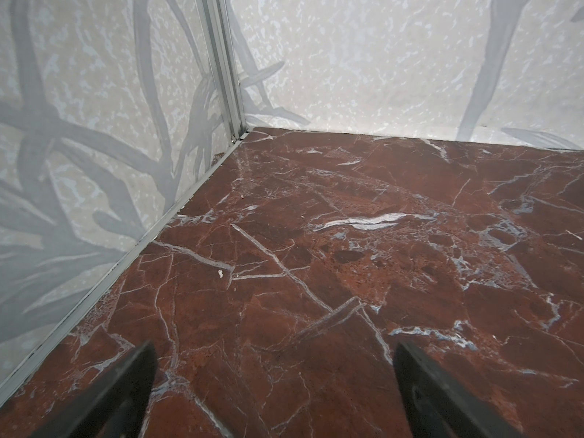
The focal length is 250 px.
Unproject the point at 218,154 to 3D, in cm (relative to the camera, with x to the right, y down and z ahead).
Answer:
(-14.3, -11.6, 46.2)

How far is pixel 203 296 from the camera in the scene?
212 millimetres

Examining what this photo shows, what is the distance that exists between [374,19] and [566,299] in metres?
0.351

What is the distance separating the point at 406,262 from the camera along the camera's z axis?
226 millimetres

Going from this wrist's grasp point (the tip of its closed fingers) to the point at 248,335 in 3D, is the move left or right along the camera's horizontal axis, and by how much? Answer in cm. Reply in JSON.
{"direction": "left", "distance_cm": 2.7}

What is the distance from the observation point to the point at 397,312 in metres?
0.195

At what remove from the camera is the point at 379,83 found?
383mm

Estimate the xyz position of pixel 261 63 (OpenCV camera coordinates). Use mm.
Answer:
(-53, -246, 413)

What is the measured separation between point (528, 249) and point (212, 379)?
0.280 m

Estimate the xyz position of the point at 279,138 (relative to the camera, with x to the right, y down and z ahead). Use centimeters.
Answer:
(-2.3, -12.6, 40.9)

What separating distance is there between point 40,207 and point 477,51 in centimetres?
52.9

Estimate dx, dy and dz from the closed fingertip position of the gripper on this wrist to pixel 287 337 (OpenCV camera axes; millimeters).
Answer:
(3, 32, 91)

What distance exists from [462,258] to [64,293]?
0.400 meters

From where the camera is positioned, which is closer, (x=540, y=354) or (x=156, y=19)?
(x=540, y=354)

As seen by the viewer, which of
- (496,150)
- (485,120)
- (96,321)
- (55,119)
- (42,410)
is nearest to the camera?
(42,410)

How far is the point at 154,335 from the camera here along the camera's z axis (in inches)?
7.44

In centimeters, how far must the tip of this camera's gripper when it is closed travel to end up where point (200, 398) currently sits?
10.4

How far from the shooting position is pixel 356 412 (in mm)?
153

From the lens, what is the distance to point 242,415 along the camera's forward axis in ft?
0.500

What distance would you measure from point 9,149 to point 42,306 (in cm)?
14.6

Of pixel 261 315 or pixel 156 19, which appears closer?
pixel 261 315

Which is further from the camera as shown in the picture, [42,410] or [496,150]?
[496,150]

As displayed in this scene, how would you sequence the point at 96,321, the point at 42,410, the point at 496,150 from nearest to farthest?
the point at 42,410, the point at 96,321, the point at 496,150

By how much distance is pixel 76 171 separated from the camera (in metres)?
0.246

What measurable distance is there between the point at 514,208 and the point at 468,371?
18.1 centimetres

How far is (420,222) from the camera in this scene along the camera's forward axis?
259mm

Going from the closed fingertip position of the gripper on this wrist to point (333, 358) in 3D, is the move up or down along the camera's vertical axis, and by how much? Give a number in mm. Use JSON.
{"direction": "down", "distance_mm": 41}
